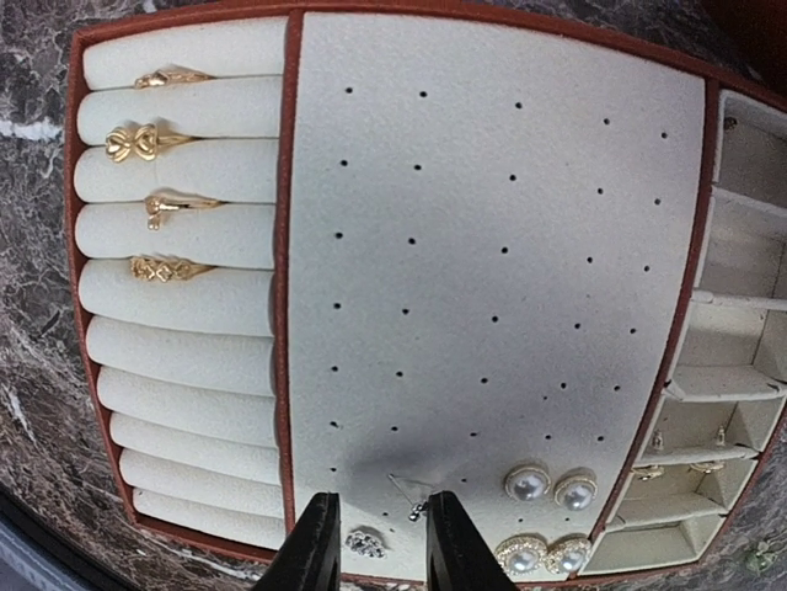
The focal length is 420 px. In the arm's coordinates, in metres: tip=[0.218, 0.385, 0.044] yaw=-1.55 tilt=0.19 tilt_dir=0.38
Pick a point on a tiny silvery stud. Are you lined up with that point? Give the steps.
Tiny silvery stud: at (529, 480)
Where the gripper would land: (385, 492)
Error right in the image ≈ 0.036 m
Error up in the image ≈ 0.006 m
Image right, in the arm's axes = (cos(yaw), sin(yaw)) = (cos(-1.55), sin(-1.55)) = (0.021, -1.000)
Image up, in the arm's axes = (-sin(yaw), cos(yaw)) = (1.000, 0.021)
Move = error right × image right + error up × image up = 0.036 × (0.021, -1.000) + 0.006 × (1.000, 0.021) = (0.007, -0.036) m
Target = tip + move = (0.218, 0.385) + (0.007, -0.036) = (0.225, 0.349) m
Distance to move = √(0.007² + (-0.036)²) = 0.037 m
Lined up (within 0.02 m)? 0.037 ≥ 0.02, so no
